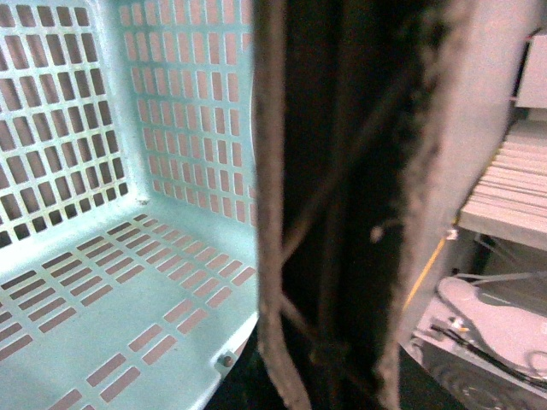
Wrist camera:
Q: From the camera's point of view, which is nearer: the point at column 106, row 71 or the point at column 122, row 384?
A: The point at column 122, row 384.
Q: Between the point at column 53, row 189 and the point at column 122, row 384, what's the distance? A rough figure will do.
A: About 18 cm.
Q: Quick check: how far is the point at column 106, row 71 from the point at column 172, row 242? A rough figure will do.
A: About 16 cm.
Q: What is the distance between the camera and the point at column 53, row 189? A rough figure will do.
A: About 29 cm.
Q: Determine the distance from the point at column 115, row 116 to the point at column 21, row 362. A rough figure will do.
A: About 21 cm.
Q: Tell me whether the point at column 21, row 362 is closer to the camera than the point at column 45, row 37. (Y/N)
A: Y.
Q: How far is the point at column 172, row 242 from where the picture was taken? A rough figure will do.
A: About 32 cm.
